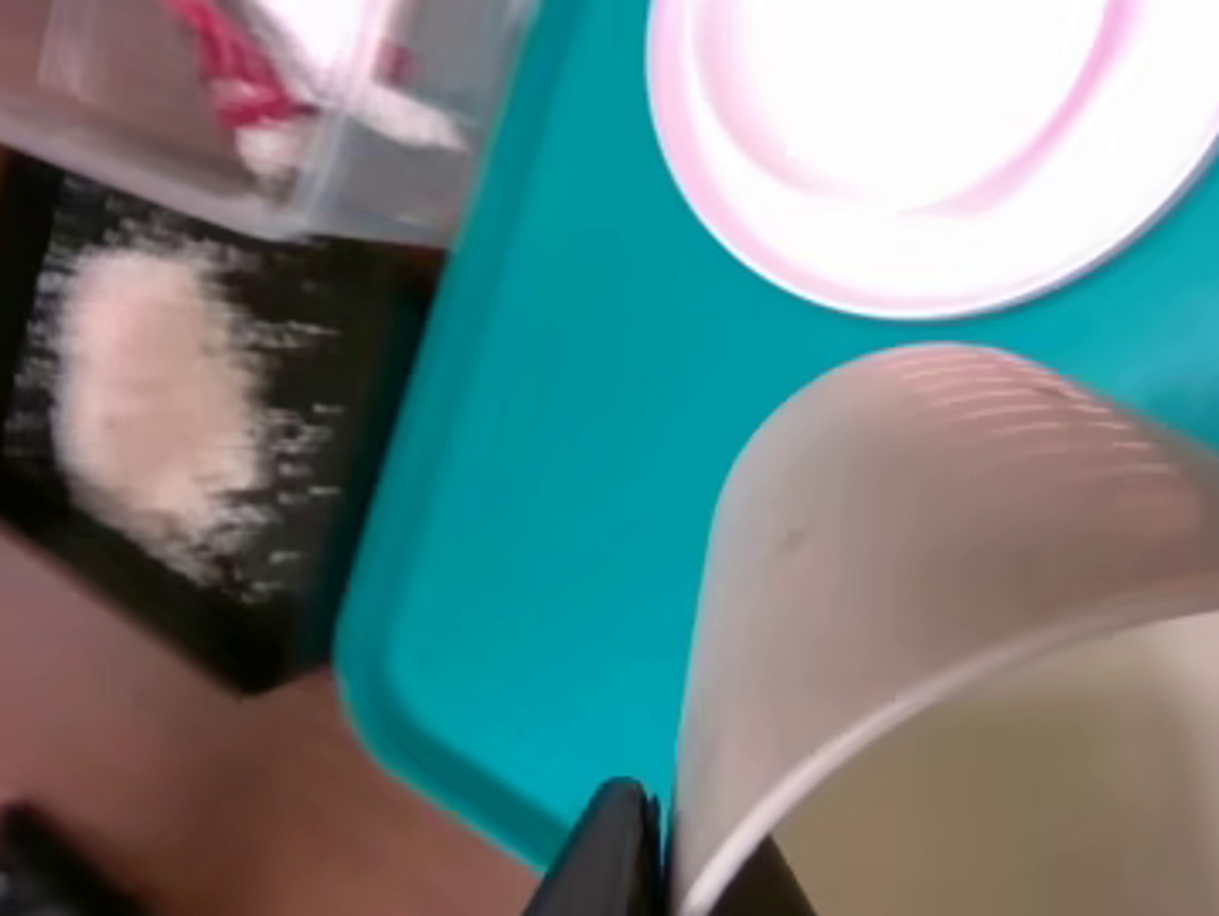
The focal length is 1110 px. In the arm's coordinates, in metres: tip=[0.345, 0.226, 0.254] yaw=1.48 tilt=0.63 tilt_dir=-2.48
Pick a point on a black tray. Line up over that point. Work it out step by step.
Black tray: pixel (250, 618)
Where the gripper would land: (1062, 570)
Gap right in the picture ~ -0.336 m
Gap up in the picture ~ -0.037 m
Picture right, in the arm's axes = (cos(yaw), sin(yaw)) = (cos(1.48), sin(1.48)) = (0.091, 0.996)
Picture up, in the arm's axes = (-sin(yaw), cos(yaw)) = (-0.996, 0.091)
Move = gap right * picture right + gap up * picture up = -0.336 * (0.091, 0.996) + (-0.037) * (-0.996, 0.091) = (0.006, -0.338) m
Target = tip + move = (0.345, 0.226) + (0.006, -0.338) = (0.351, -0.112) m
Length of the move = sqrt(0.006**2 + (-0.338)**2) = 0.338 m
Already lined up (within 0.02 m)? 0.338 >= 0.02, so no
